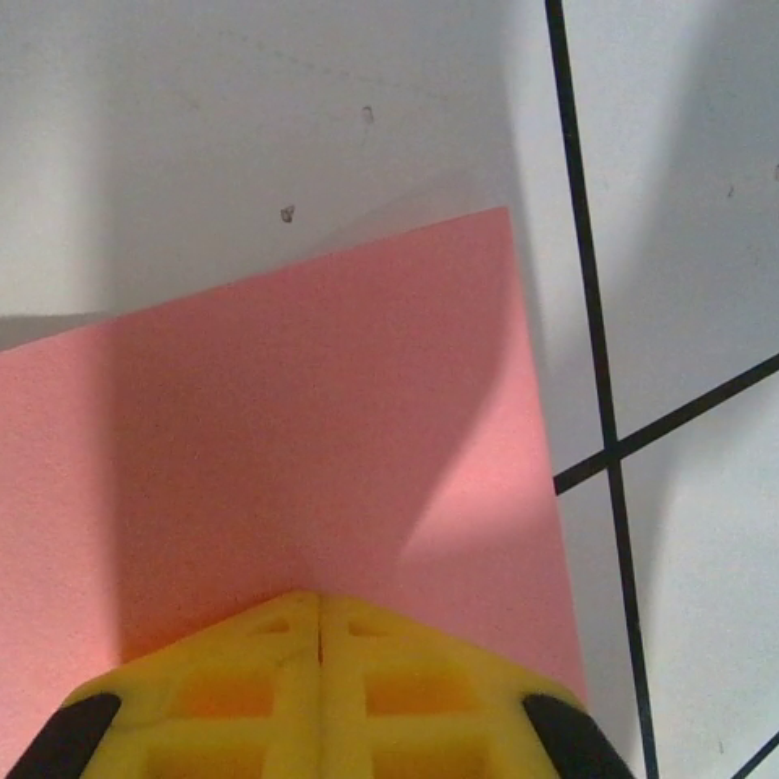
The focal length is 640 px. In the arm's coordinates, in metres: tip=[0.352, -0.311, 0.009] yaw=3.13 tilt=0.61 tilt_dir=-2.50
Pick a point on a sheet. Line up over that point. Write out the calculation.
Sheet: at (273, 471)
Where the gripper would land: (309, 625)
Gap right in the image ≈ -0.007 m
Gap up in the image ≈ 0.024 m
Image right, in the arm's axes = (cos(yaw), sin(yaw)) = (cos(3.13), sin(3.13)) = (-1.000, 0.012)
Image up, in the arm's axes = (-sin(yaw), cos(yaw)) = (-0.012, -1.000)
Move = gap right × image right + gap up × image up = -0.007 × (-1.000, 0.012) + 0.024 × (-0.012, -1.000) = (0.007, -0.024) m
Target = tip + move = (0.352, -0.311) + (0.007, -0.024) = (0.359, -0.335) m
Distance to move = √(0.007² + (-0.024)²) = 0.025 m
Lined up to begin with (within 0.02 m)? 0.025 ≥ 0.02, so no
